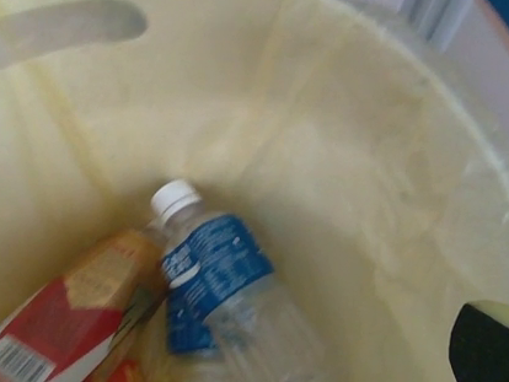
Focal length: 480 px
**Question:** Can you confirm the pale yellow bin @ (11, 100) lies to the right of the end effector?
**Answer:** nope

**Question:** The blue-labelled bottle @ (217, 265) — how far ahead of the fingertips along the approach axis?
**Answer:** 16.4 cm

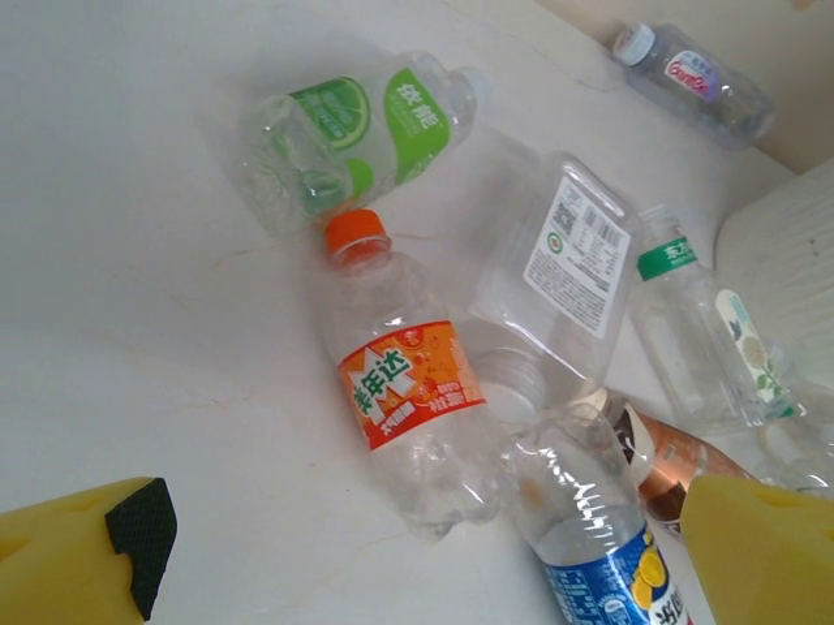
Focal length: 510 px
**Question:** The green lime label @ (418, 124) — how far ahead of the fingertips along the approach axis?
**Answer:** 19.9 cm

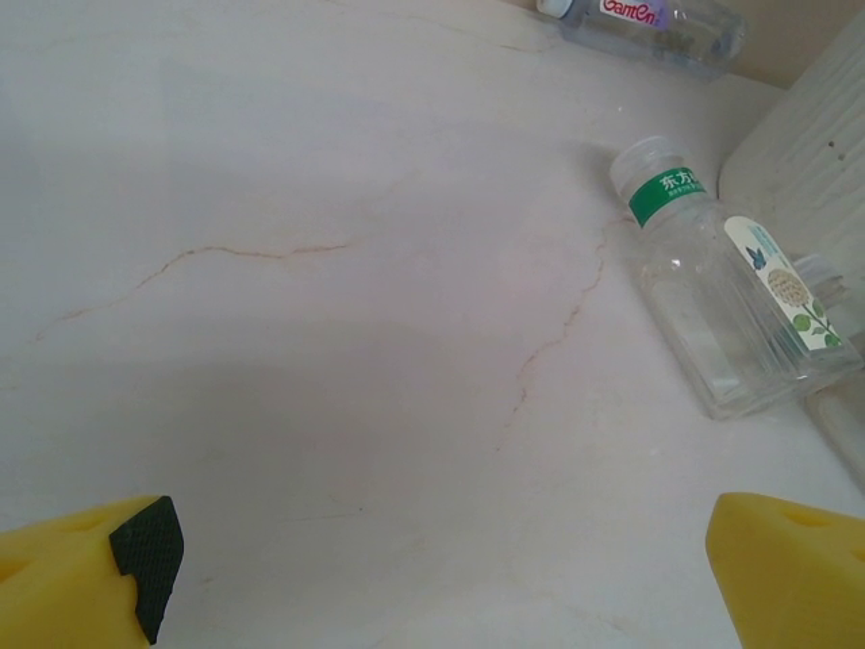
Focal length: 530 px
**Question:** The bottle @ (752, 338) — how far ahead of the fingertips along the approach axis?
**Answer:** 16.0 cm

